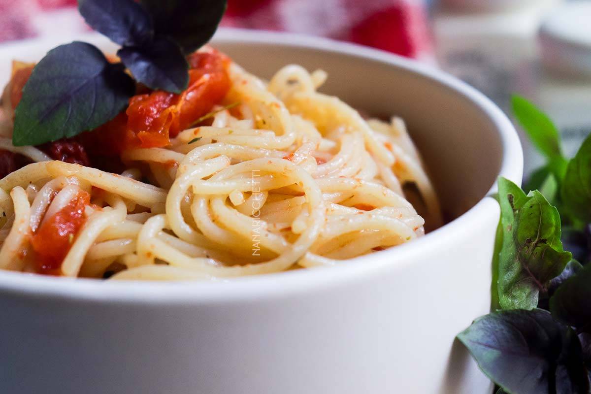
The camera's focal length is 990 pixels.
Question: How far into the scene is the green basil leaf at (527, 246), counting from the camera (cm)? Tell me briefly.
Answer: Roughly 18.4 cm.

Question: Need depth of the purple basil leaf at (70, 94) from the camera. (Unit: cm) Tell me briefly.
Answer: It's 20.1 cm away.

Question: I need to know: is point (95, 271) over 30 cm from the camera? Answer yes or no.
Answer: no

